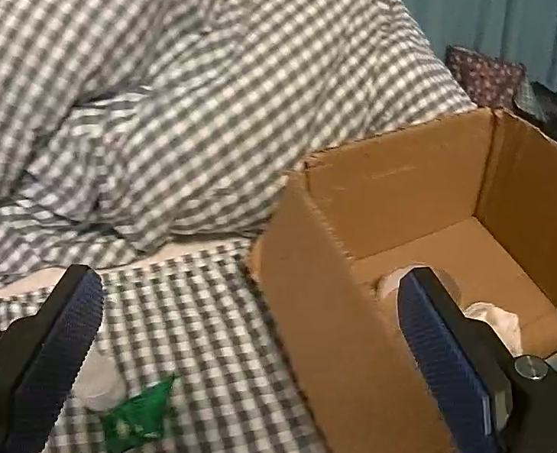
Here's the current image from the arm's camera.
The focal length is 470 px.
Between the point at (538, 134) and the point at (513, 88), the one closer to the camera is the point at (538, 134).
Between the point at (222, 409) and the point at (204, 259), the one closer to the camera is the point at (222, 409).
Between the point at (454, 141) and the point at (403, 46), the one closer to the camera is the point at (454, 141).
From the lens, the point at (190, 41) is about 47.8 cm away.
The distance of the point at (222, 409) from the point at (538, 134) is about 38.1 cm.
